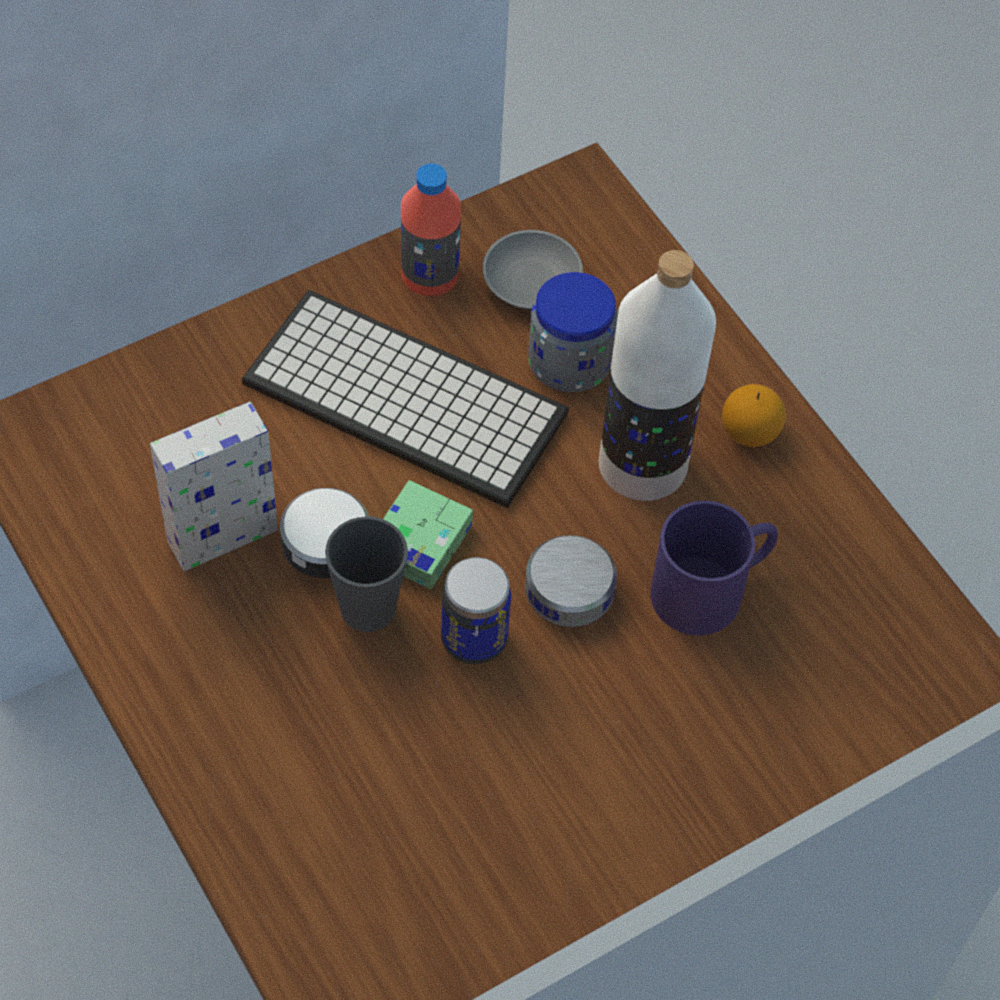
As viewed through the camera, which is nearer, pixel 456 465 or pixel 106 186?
pixel 456 465

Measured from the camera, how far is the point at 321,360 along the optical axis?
2.15 metres

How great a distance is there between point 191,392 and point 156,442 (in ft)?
0.80

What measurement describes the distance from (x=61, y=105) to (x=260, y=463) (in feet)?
1.57

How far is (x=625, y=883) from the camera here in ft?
6.16

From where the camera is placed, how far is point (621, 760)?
194.2 cm

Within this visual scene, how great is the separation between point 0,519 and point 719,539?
2.253 feet

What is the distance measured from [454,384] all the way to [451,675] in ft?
1.05

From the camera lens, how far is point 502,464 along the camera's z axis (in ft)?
6.86

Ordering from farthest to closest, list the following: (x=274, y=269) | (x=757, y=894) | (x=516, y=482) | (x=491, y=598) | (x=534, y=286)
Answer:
(x=274, y=269) → (x=534, y=286) → (x=516, y=482) → (x=491, y=598) → (x=757, y=894)

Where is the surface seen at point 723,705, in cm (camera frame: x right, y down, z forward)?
(20.6, 18.9, 197.6)

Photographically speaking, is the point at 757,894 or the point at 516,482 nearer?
the point at 757,894

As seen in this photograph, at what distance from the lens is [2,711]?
2.98 meters

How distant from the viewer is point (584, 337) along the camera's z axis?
6.840 feet

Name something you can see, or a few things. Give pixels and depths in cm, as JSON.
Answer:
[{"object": "bottle", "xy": [430, 233], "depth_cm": 213.7}, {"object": "keyboard", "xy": [407, 397], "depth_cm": 213.0}]

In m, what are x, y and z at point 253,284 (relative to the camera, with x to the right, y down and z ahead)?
(-0.294, -0.257, 2.565)

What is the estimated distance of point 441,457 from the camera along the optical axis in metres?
2.09

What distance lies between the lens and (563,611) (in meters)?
1.99
